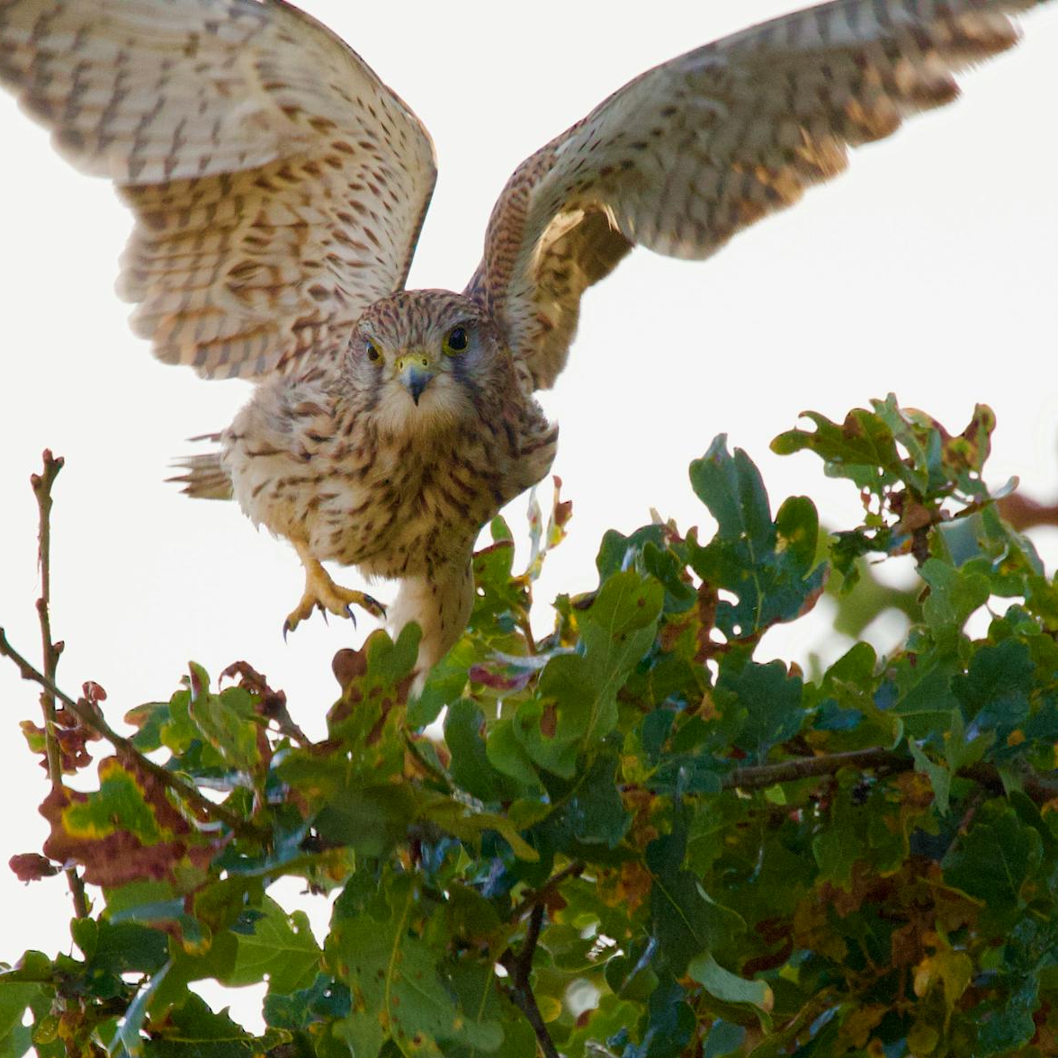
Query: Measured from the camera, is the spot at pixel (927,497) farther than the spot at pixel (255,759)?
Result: Yep.
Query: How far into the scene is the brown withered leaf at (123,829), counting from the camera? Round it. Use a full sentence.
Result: From the viewpoint of this photo, the brown withered leaf at (123,829) is 57 centimetres away.
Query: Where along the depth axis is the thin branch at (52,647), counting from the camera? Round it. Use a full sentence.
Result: From the viewpoint of this photo, the thin branch at (52,647) is 59 centimetres away.
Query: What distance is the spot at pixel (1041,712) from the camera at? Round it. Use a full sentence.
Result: The camera is separated from the spot at pixel (1041,712) by 62 centimetres.
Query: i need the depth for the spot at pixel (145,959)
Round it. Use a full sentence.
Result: The camera depth at the spot at pixel (145,959) is 60 centimetres.
